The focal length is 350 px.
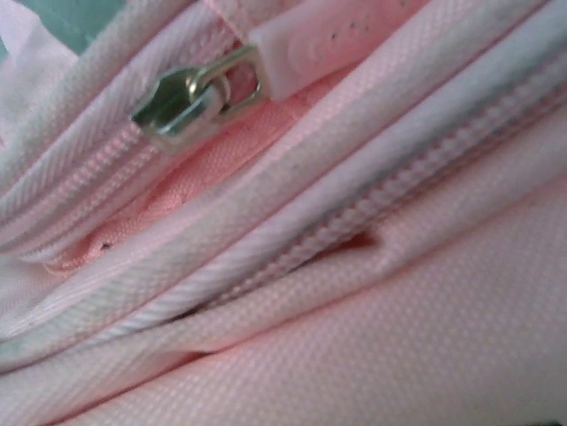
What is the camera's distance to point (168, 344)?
6.3cm

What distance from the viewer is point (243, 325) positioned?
6.2cm

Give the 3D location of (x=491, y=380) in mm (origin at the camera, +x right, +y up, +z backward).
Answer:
(34, -27, -57)

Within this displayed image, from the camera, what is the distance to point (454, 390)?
0.057 meters

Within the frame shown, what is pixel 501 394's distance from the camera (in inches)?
2.28

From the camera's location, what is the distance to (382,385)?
0.189ft

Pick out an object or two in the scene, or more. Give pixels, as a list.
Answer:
- silver slider (190, 102)

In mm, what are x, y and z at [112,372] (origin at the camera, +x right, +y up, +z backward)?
(-31, -28, -62)

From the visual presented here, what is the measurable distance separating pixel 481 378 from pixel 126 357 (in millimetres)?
61

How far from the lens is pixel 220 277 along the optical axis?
0.207 feet

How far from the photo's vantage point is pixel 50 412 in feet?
0.188

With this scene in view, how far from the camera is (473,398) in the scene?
0.057 m
